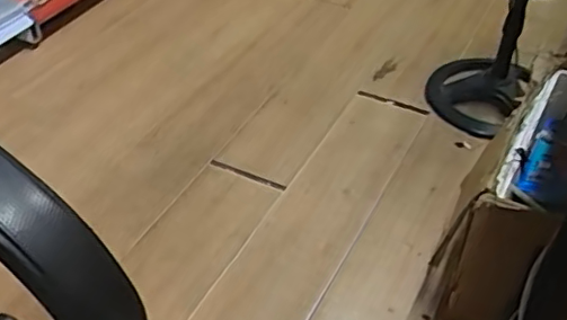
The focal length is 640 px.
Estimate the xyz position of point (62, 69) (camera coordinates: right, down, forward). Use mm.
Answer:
(-620, -254, 1806)

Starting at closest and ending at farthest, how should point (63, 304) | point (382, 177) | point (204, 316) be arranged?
1. point (63, 304)
2. point (204, 316)
3. point (382, 177)

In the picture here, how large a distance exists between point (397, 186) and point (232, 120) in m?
0.420

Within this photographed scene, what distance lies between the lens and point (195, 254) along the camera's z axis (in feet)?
3.931

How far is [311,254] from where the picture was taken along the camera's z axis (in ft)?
3.856

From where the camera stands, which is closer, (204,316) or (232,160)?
(204,316)

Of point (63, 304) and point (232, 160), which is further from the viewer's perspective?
point (232, 160)

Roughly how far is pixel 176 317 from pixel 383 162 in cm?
55.3

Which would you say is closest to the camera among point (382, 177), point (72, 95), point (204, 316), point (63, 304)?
point (63, 304)

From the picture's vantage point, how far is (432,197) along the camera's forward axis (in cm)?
127.5

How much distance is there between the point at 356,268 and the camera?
3.943 feet

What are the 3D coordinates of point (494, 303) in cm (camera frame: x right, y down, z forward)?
(33.0, 22.5, 99.6)

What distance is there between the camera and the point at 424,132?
1467 mm

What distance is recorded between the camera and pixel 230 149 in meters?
1.414

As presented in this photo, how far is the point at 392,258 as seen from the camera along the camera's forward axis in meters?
1.207

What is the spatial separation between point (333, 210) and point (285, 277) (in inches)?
7.28

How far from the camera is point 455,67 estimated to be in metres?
1.548

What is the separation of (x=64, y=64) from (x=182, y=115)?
521 millimetres

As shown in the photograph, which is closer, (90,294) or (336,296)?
(90,294)

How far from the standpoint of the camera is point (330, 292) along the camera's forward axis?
1.155 metres

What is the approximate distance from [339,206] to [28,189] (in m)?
0.891

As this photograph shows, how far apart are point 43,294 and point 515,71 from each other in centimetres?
139.3

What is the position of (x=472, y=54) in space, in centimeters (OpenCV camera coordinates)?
(49.1, -27.3, 165.8)
